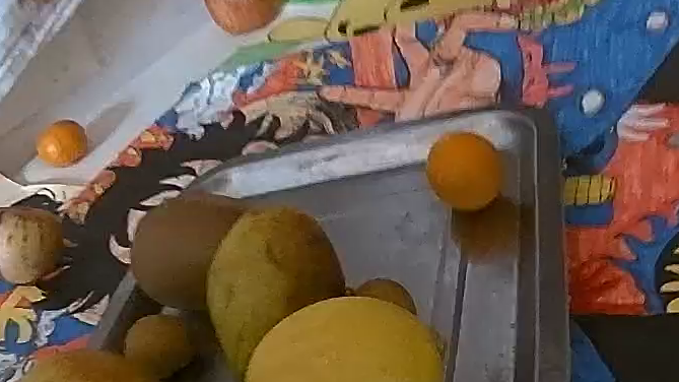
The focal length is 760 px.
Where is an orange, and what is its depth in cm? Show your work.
Position in the image: (465, 166)
Opposite edges: (463, 131), (463, 209)
Size in pixels = 209 - 131 = 78 px
Real size ≈ 3.3 cm
Distance from the camera = focal length * real size / size in pixels = 760 * 3.3 / 78 = 32.2 cm
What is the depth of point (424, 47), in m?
0.41
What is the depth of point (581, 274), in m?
0.27
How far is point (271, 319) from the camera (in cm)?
26.6
